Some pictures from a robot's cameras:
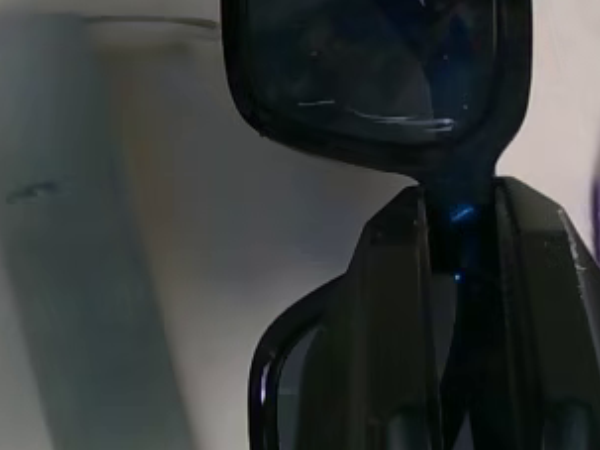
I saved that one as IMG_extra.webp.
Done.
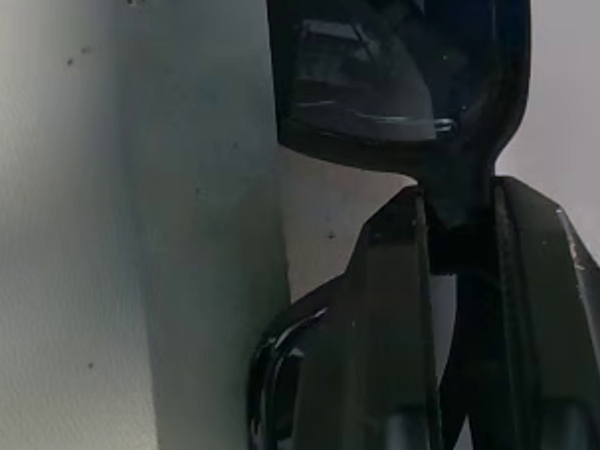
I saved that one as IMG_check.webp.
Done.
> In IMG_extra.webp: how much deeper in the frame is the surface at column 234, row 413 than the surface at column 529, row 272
Approximately 10.2 cm
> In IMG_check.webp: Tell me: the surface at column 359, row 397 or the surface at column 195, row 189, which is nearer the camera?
The surface at column 359, row 397
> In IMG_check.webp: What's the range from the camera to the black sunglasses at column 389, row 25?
Approximately 12.7 cm
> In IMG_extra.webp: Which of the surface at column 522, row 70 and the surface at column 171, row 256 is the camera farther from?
The surface at column 171, row 256
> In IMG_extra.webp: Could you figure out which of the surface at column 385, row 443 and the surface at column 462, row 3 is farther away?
The surface at column 462, row 3
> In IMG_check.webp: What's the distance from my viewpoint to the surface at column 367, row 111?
Approximately 12.7 cm
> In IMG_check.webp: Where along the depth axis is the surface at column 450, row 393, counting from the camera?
Approximately 11.3 cm
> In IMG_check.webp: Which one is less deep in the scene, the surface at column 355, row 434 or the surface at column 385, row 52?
The surface at column 355, row 434
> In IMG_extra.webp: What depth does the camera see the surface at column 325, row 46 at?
Approximately 12.7 cm
